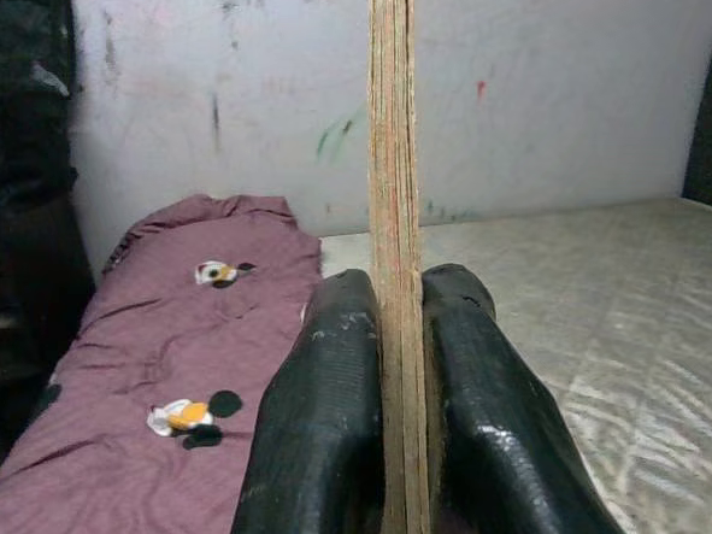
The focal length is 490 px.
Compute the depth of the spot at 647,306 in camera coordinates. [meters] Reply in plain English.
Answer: In this image, the depth of the spot at 647,306 is roughly 0.955 meters.
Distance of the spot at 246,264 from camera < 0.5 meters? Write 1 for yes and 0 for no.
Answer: 0
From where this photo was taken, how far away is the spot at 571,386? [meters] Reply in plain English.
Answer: Seen from the camera, the spot at 571,386 lies at a depth of 0.748 meters.
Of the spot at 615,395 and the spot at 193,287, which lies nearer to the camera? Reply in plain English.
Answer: Of the two, the spot at 615,395 and the spot at 193,287, the one nearest the camera is the spot at 615,395.
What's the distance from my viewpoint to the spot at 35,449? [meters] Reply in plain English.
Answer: Along the camera's viewing axis, the spot at 35,449 is 0.675 meters out.
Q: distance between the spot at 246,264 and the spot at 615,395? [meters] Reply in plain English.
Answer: Going straight from the spot at 246,264 to the spot at 615,395 covers 0.785 meters.
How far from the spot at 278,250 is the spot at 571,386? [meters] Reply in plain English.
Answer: Taking depth into account, the spot at 571,386 and the spot at 278,250 are 0.701 meters apart.
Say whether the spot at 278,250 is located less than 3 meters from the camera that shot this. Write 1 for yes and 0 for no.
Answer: 1
